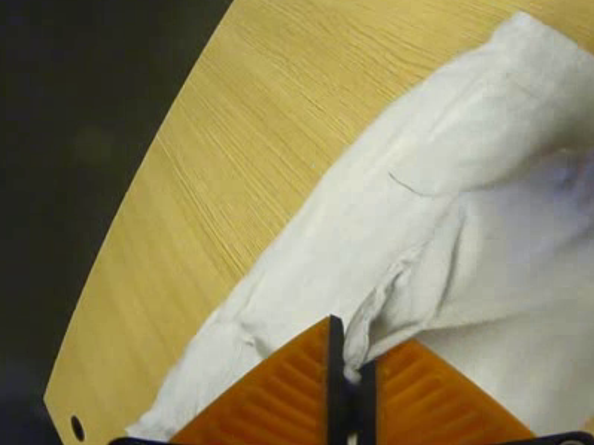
> From where the camera sits, does pixel (x=218, y=54) lie nearer than pixel (x=438, y=73)? (yes/no)
No.
> Say the depth of pixel (x=168, y=100). (Unit: inches) No need to be exact. Just the number.
19
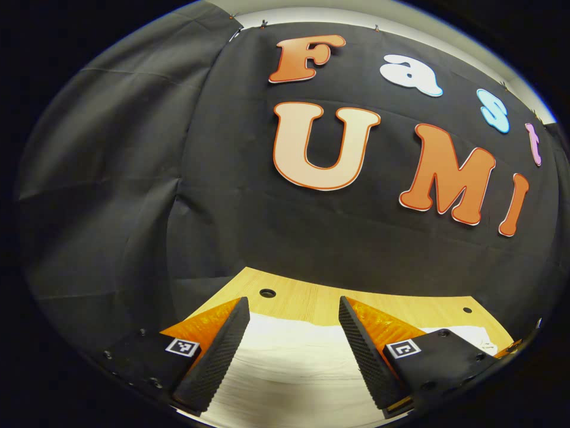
> From where the camera sits, does pixel (x=177, y=254) lie nearer than pixel (x=316, y=141)? (yes/no)
No.
> Say the depth of pixel (x=298, y=329). (Unit: inches) No need to be exact. Just the number.
15
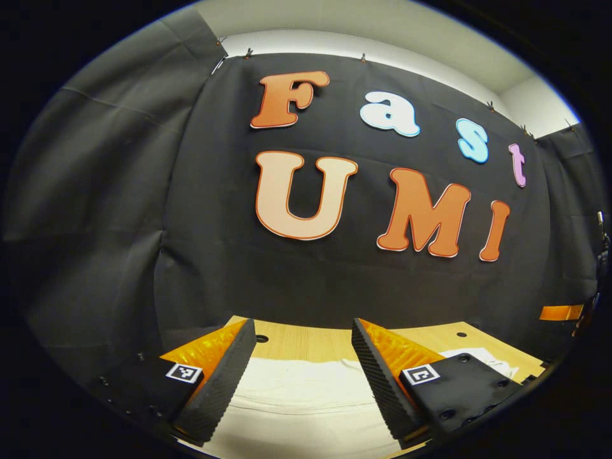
> From where the camera sits, does pixel (x=330, y=107) lie nearer than pixel (x=190, y=361)? (yes/no)
No.
> Say the depth of pixel (x=178, y=204). (Unit: inches) No need to be exact. Just the number.
23
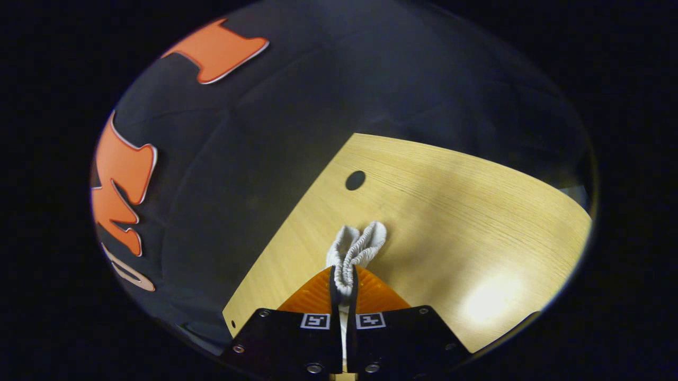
> From where the camera sits, does pixel (x=410, y=88) lie nearer than pixel (x=323, y=316)? (yes/no)
No.
> Say the depth of pixel (x=455, y=286). (Unit: inches) No need to be exact. Just the number.
6
